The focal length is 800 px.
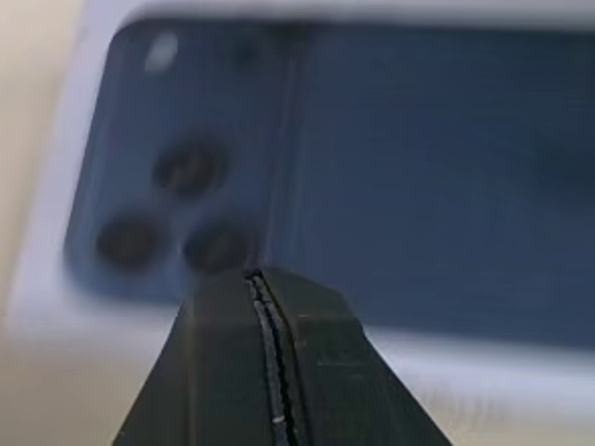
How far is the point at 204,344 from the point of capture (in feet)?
0.241

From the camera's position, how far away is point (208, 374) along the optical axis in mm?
69

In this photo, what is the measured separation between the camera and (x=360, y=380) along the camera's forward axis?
0.070m

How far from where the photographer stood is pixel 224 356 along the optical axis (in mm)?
71

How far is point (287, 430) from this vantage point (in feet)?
0.213

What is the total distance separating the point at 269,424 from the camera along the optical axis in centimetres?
6.5

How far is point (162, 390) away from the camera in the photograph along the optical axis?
0.235 feet

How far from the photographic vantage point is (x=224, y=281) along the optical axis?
0.284 ft
